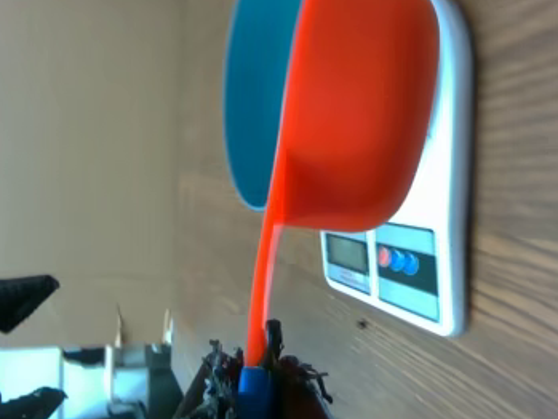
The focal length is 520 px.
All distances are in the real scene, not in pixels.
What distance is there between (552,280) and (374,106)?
191 millimetres

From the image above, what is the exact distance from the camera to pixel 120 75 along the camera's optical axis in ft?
3.333

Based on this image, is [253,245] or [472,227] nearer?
[472,227]

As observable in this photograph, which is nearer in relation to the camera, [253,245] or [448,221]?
[448,221]

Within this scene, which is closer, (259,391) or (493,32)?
(259,391)

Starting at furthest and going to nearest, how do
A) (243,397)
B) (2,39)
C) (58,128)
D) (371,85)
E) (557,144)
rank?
(58,128), (2,39), (557,144), (371,85), (243,397)

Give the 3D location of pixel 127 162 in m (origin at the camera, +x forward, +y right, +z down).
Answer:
(1.058, -0.312, -0.098)

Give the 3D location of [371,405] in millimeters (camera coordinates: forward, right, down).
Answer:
(392, 69, 146)

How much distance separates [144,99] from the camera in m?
1.046

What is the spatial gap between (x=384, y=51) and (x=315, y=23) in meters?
0.015

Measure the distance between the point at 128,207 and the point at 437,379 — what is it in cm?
86.5

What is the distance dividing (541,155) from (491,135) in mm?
35

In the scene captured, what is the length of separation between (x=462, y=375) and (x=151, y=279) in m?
0.909

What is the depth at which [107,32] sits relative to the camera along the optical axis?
3.239 ft

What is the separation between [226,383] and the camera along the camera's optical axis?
3.13 inches

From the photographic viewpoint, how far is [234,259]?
713 mm

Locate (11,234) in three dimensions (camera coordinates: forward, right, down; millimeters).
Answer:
(994, -517, 48)

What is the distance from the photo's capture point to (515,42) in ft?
0.884

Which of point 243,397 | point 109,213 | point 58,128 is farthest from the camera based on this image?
point 109,213

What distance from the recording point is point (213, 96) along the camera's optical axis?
827 mm

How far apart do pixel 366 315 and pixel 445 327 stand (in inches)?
4.26

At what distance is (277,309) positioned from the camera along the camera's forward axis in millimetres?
567

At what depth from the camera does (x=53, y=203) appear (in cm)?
101.4
